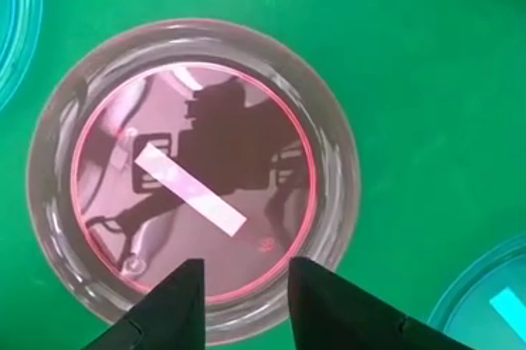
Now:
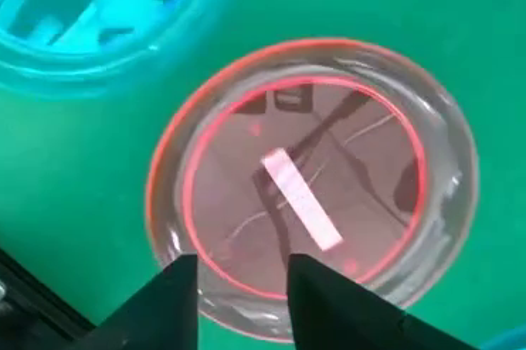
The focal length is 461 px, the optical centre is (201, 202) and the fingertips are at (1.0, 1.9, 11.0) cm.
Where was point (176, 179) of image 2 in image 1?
[61, 202]
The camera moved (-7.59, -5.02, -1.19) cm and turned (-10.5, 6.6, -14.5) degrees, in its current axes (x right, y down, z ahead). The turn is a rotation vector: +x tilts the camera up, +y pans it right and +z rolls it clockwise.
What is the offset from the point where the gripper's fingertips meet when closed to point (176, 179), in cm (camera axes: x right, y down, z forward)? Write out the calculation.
Same point in image 1: (61, 202)
Lens distortion: small
With the camera's turn undone = (61, 202) rotated by (10.5, -6.6, 14.5) degrees = (13, 71)
Parallax in x = 13 − 176 = -163 px
Pixels from centre = 13 − 201 = -188 px
Depth = (focal length × move right − pixels from centre × move ahead) ÷ parallax = (461 × (-7.59) − (-188) × (-1.19)) ÷ (-163) = (-3498.99 − 223.72) ÷ (-163) = -3722.71 ÷ (-163) = 22.8 cm
Right of the camera = (x − centre x) × depth ÷ focal length = (176 − 201) × 22.8 ÷ 461 = -1.2 cm
Down from the camera = (y − centre y) × depth ÷ focal length = (179 − 202) × 22.8 ÷ 461 = -1.1 cm
From the fingertips = (right, down, depth) − fingertips = (-1.2, -1.1, 22.8) − (1.0, 1.9, 11.0) = (-2.2, -3.0, 11.8) cm
Between the fingers? no
